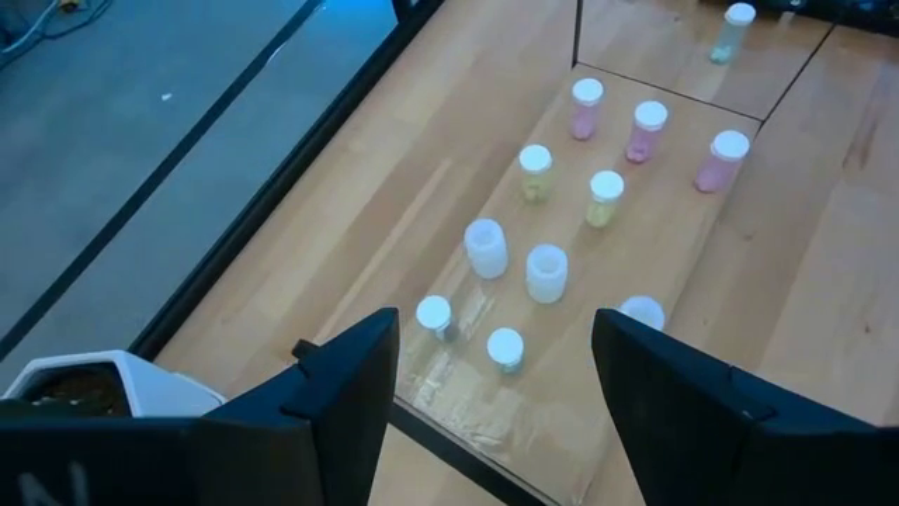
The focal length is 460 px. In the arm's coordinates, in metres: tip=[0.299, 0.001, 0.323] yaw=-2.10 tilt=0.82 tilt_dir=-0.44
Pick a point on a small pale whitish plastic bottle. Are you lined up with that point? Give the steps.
Small pale whitish plastic bottle: at (607, 182)
Spot straight below the gripper: (504, 442)
Offset right in the picture ~ 0.094 m
Offset up in the picture ~ 0.193 m
Picture right, in the arm's axes = (cos(yaw), sin(yaw)) = (cos(-2.10), sin(-2.10)) = (-0.505, -0.863)
Picture up, in the arm's axes = (-sin(yaw), cos(yaw)) = (0.863, -0.505)
Move = offset right * picture right + offset up * picture up = 0.094 * (-0.505, -0.863) + 0.193 * (0.863, -0.505) = (0.119, -0.179) m
New position = tip + move = (0.299, 0.001) + (0.119, -0.179) = (0.418, -0.178) m
Length of the move = sqrt(0.119**2 + (-0.179)**2) = 0.215 m
Lined up (within 0.02 m)? 0.215 >= 0.02, so no
